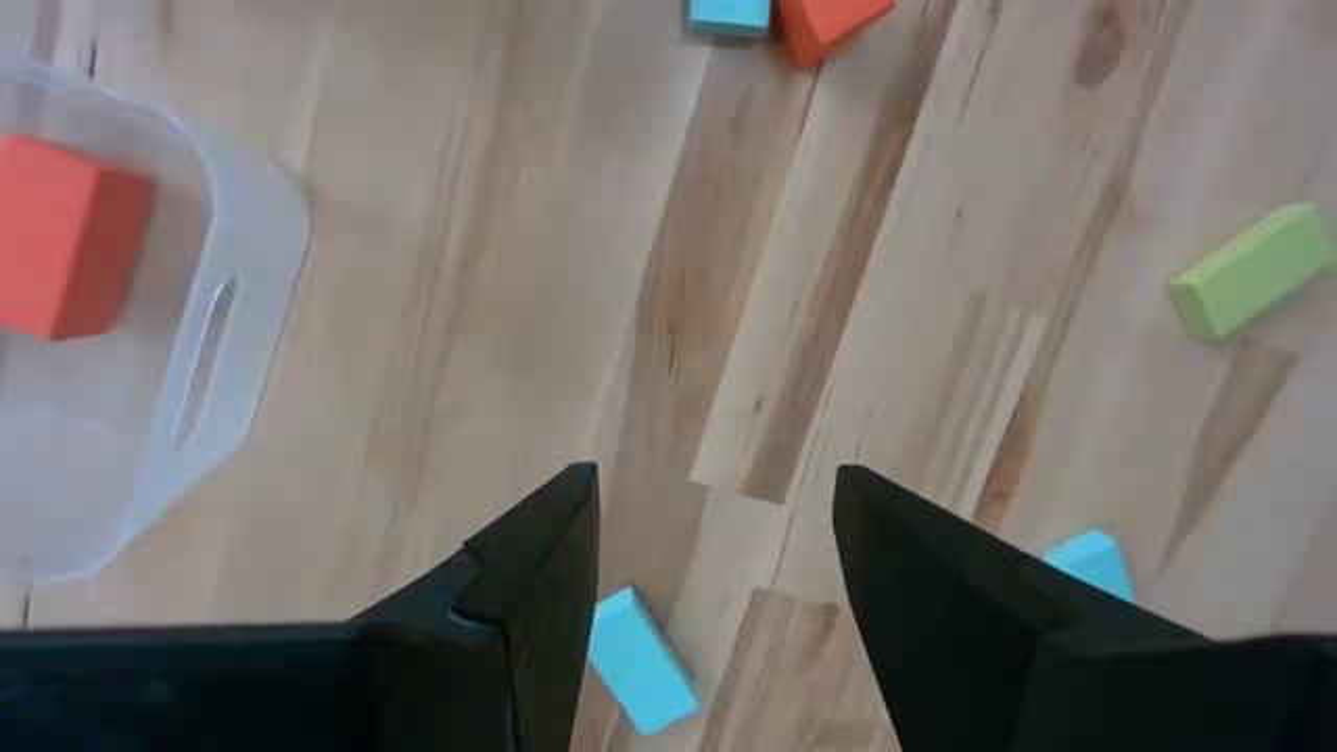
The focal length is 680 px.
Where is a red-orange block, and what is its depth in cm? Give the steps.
Position in the image: (76, 201)
Edge pixels: (77, 153), (77, 335)
Size in the image = 335 - 153 = 182 px
Actual size ≈ 6.3 cm
Distance from the camera = focal length · actual size / size in the image = 680 · 6.3 / 182 = 23.5 cm
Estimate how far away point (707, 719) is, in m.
0.317
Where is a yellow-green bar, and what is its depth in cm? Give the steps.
Position in the image: (1233, 285)
Edge pixels: (1232, 241), (1273, 302)
Size in the image = √((1273 - 1232)² + (302 - 241)²) = 73 px
Actual size ≈ 3.2 cm
Distance from the camera = focal length · actual size / size in the image = 680 · 3.2 / 73 = 29.8 cm
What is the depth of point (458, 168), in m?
0.259
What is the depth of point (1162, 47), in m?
0.280
